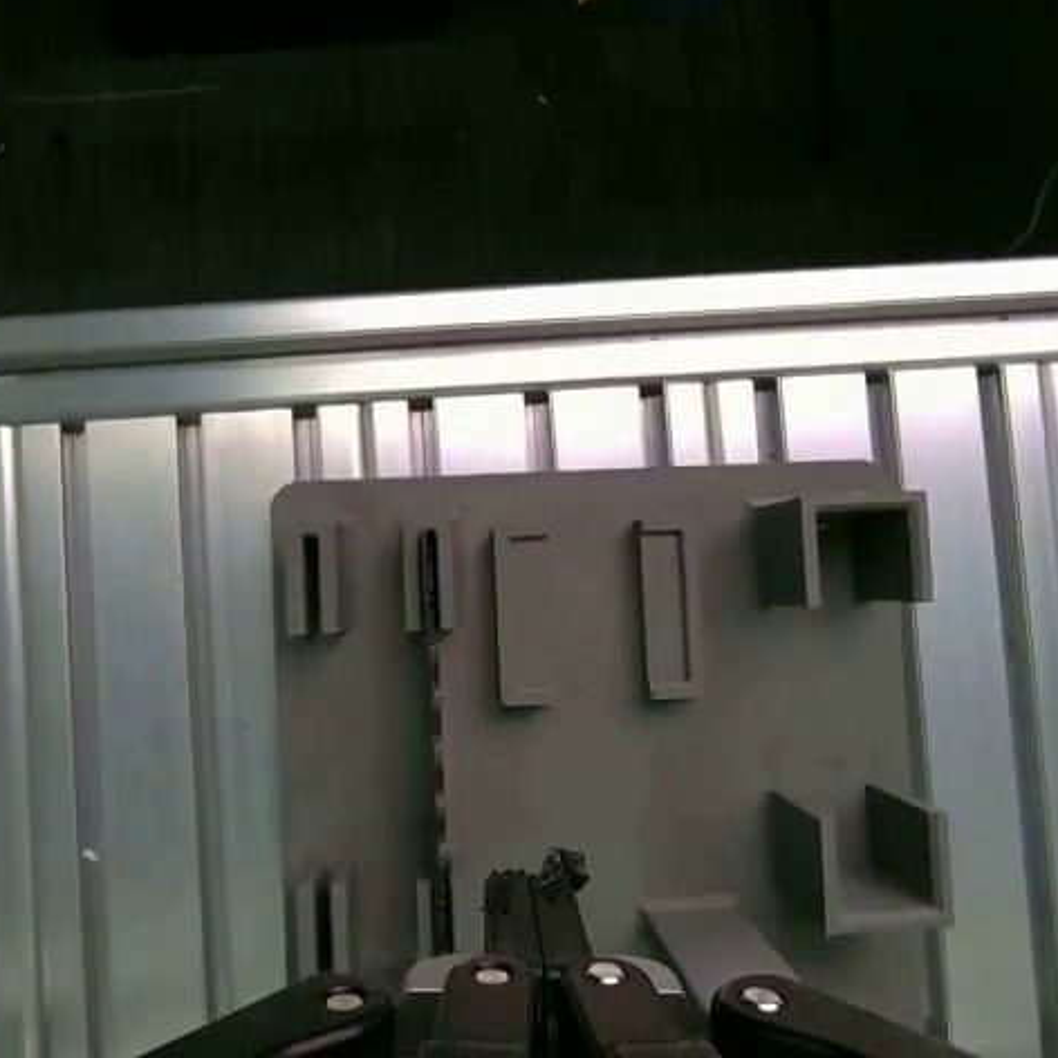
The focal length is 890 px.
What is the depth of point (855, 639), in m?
0.295
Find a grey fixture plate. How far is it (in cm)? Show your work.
Pixel: (653, 720)
Edges: (283, 764), (915, 740)
Size in the image = sqrt((915 - 283)^2 + (764 - 740)^2) = 632 px
Physical size ≈ 20.9 cm
Distance = focal length * physical size / size in the image = 890 * 20.9 / 632 = 29.4 cm
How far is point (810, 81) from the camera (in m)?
1.139
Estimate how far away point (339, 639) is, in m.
0.291
